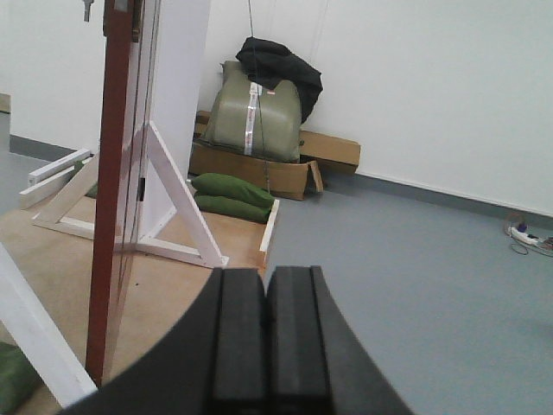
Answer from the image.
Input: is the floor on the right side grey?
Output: yes, the floor there is grey.
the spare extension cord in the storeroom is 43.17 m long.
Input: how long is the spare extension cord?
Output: 43.17 m
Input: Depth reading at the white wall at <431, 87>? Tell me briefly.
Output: 10.0ft or so.
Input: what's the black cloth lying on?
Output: it's on top of the big olive-green bundle.
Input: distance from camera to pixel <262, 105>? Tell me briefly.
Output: 9.0ft from the camera.
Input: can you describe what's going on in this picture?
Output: it's an indoor space with a grey floor and plain white walls, seen past dark gripper fingers at the bottom. on the left there's an upright door or panel with a reddish-brown edge, held up by white angled braces on a wooden base with green bags on it. behind that, a big olive-green bundle with a dark cloth on top sits by an open cardboard box.
